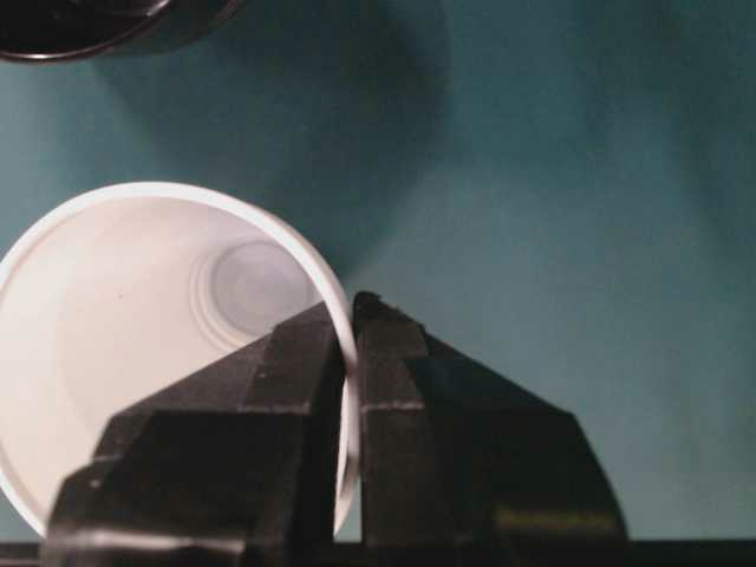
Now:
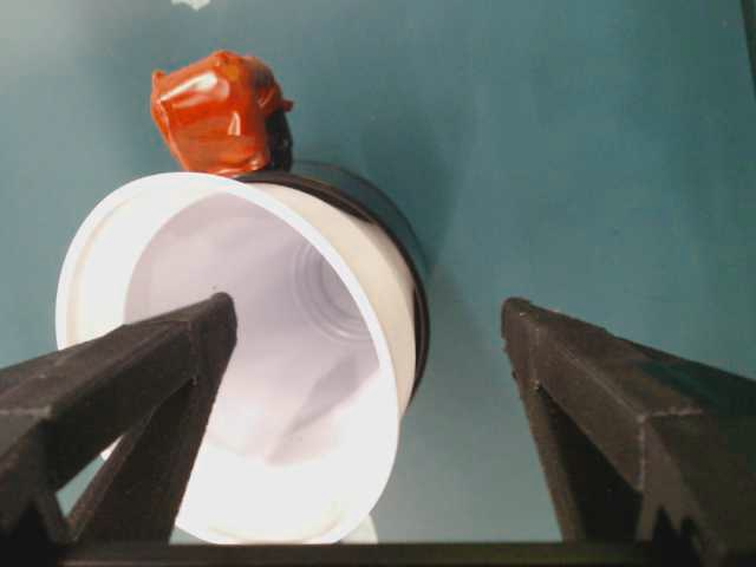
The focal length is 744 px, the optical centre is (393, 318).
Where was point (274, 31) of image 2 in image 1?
out of view
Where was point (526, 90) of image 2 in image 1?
out of view
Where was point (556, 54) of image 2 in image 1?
out of view
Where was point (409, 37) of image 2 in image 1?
out of view
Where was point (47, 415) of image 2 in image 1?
on the gripper
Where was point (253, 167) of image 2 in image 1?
out of view
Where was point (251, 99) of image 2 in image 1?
out of view
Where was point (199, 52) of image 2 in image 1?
out of view
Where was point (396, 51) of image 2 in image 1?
out of view
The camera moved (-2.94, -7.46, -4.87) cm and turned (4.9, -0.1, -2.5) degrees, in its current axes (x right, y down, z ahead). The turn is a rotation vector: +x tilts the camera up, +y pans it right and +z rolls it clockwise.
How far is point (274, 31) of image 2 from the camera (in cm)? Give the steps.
In image 1: out of view, so can't triangulate
Estimated depth ≈ 21.5 cm
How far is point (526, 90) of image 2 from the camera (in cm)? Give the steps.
In image 1: out of view, so can't triangulate
Estimated depth ≈ 21.7 cm
